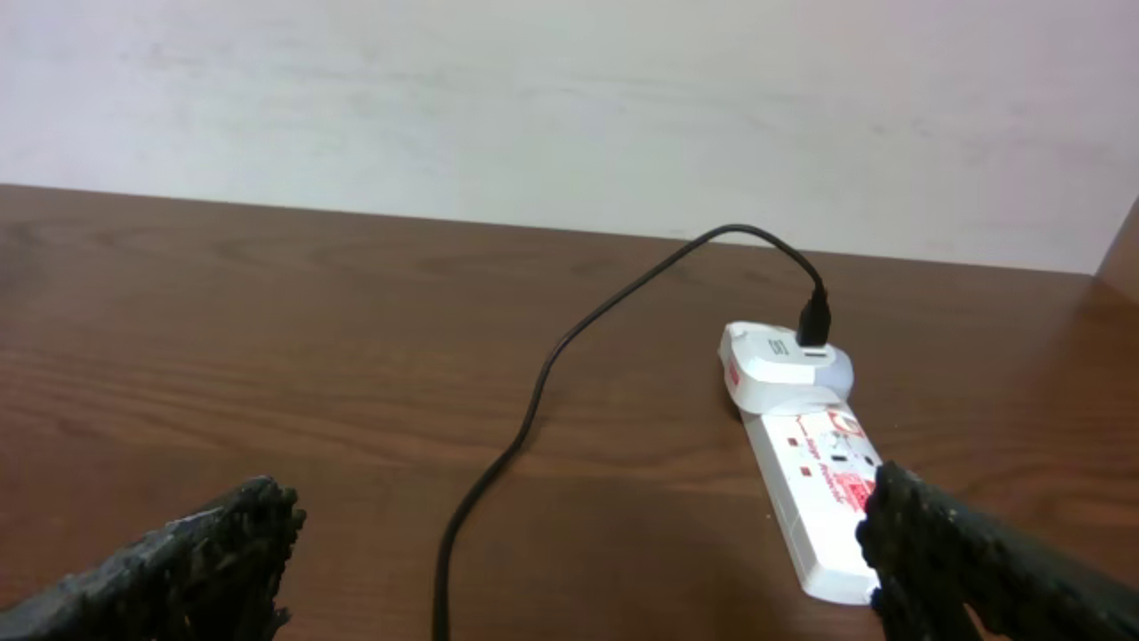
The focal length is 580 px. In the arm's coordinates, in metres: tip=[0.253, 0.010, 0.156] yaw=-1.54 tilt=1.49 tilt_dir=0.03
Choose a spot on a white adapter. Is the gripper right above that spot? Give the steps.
White adapter: at (789, 381)
Going straight down, the gripper lands: below the picture
Offset right in the picture ≈ 0.129 m
Offset up in the picture ≈ 0.201 m
Picture right, in the arm's axes = (cos(yaw), sin(yaw)) = (cos(-1.54), sin(-1.54)) = (0.031, -1.000)
Picture up, in the arm's axes = (-sin(yaw), cos(yaw)) = (1.000, 0.031)
Move = offset right × picture right + offset up × picture up = 0.129 × (0.031, -1.000) + 0.201 × (1.000, 0.031) = (0.205, -0.123) m
New position = tip + move = (0.253, 0.010) + (0.205, -0.123) = (0.458, -0.113) m
Distance to move = √(0.205² + (-0.123)²) = 0.239 m
Lined up (within 0.02 m)? 0.239 ≥ 0.02, so no
